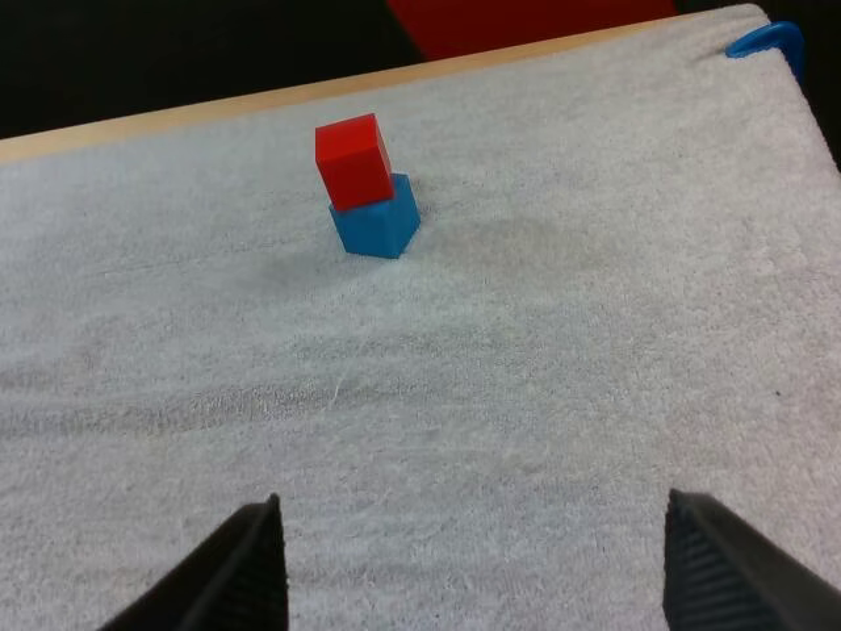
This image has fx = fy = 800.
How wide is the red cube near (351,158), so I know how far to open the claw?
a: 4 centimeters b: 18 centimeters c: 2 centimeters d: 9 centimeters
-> a: 4 centimeters
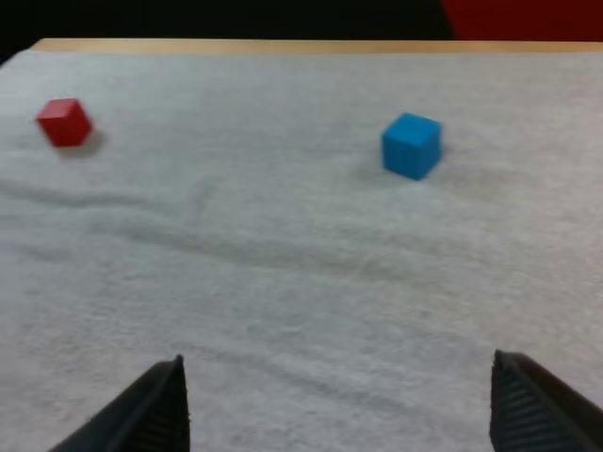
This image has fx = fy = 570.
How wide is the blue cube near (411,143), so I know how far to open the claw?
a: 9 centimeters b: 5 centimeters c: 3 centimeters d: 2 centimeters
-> b: 5 centimeters
